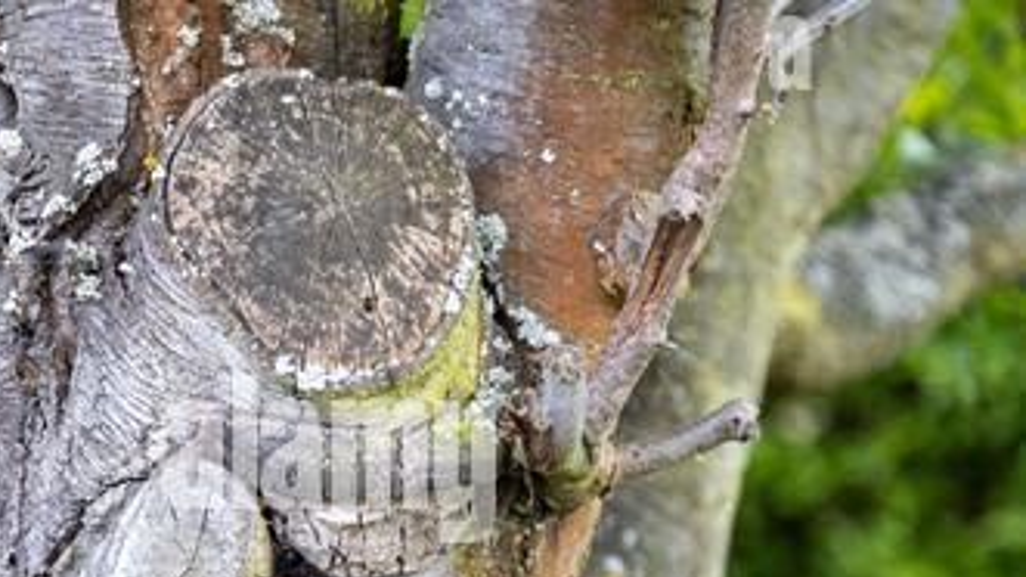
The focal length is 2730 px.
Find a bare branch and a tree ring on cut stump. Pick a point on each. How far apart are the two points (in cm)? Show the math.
Bare branch: at (689, 442), depth ≈ 85.4 cm
Tree ring on cut stump: at (323, 228), depth ≈ 79.5 cm
Gap across the image ≈ 13.0 cm
Depth gap = 85.4 - 79.5 = 5.9 cm
Straight-line distance = √(gap across the image² + depth gap²) = √(13.0² + 5.9²) = 14.3 cm
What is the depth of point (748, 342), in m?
1.068
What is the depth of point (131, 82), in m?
0.837
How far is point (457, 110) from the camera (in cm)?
87.3
